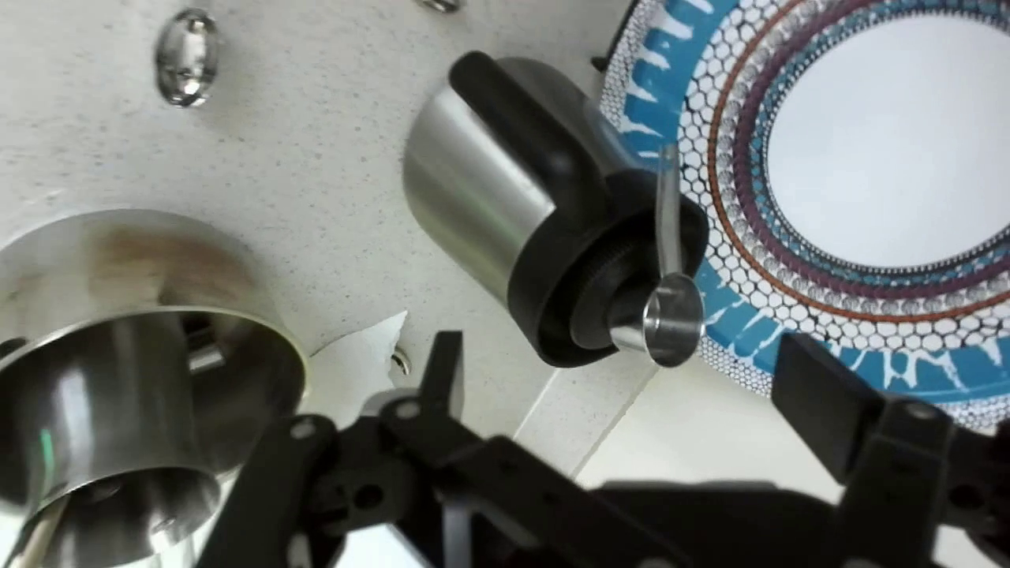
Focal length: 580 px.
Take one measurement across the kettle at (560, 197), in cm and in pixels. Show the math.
Actual size ≈ 12.8 cm
Opposite edges: (477, 281), (621, 137)
Size in pixels = √((621 − 477)² + (281 − 137)²) = 204 px
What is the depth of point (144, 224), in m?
0.329
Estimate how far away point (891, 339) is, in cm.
43.3
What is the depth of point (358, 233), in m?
0.439
